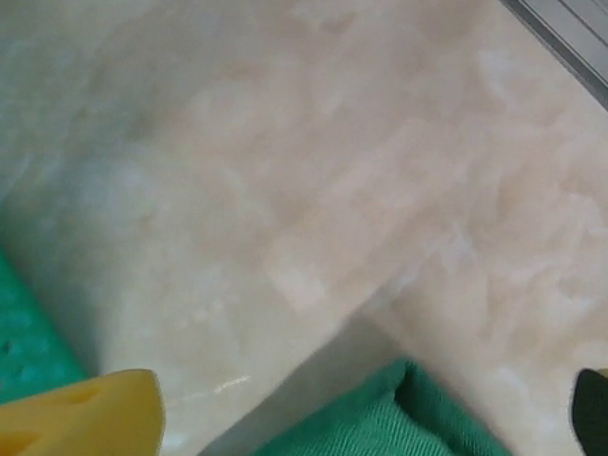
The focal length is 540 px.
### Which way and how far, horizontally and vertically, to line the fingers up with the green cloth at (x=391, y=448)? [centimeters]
0.5 cm right / 6.3 cm down

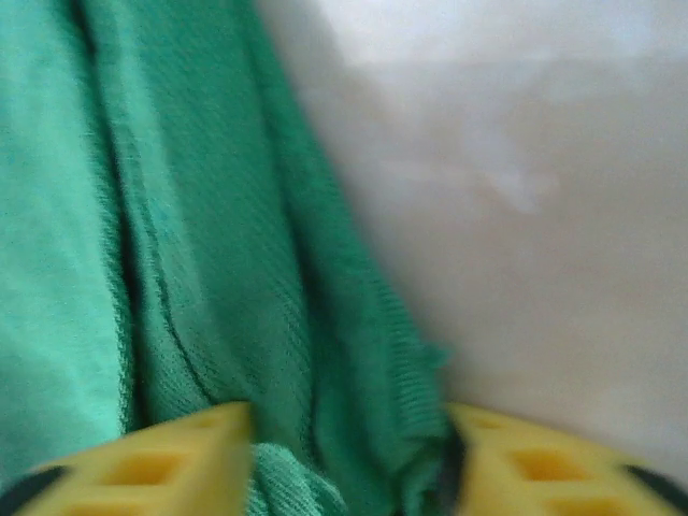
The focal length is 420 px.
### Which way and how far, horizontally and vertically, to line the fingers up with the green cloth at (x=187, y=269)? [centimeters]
3.2 cm left / 3.4 cm up

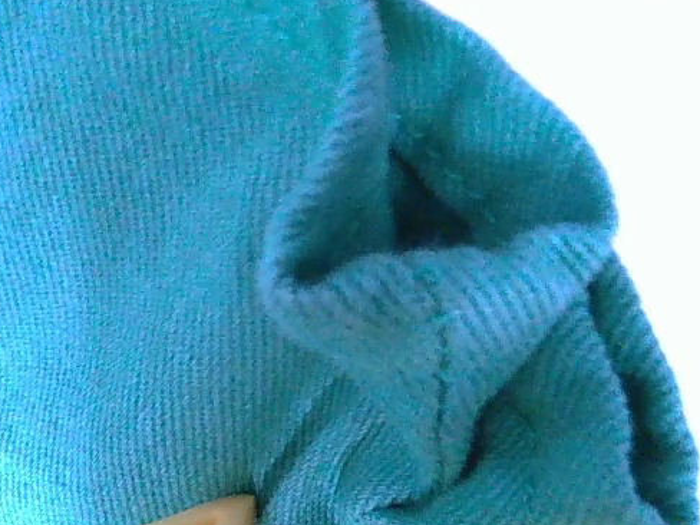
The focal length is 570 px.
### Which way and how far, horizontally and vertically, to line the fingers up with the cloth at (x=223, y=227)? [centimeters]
1.6 cm left / 4.6 cm up

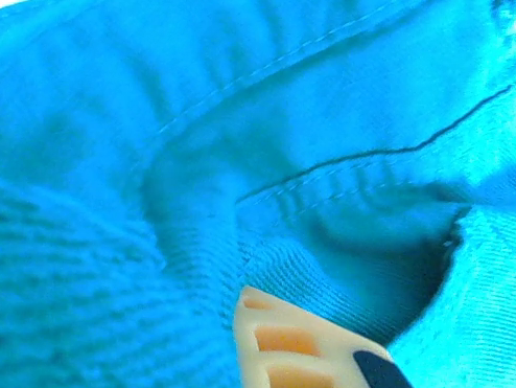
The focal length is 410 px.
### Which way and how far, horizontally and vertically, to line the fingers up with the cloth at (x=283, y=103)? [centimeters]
2.1 cm right / 2.9 cm up

